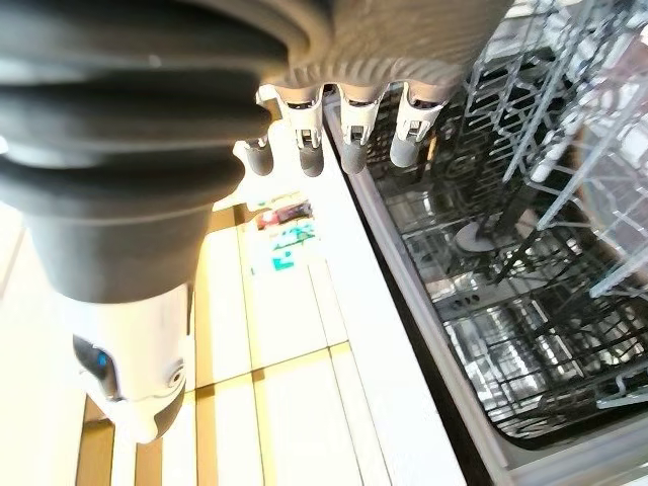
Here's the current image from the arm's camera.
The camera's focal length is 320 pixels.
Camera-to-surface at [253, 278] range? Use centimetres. 99.0 centimetres.
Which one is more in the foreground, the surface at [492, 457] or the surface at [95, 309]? The surface at [95, 309].
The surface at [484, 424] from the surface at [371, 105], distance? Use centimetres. 26.0 centimetres.
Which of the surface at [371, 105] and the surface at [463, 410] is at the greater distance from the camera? The surface at [463, 410].
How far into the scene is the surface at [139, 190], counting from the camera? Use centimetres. 5.6 centimetres.
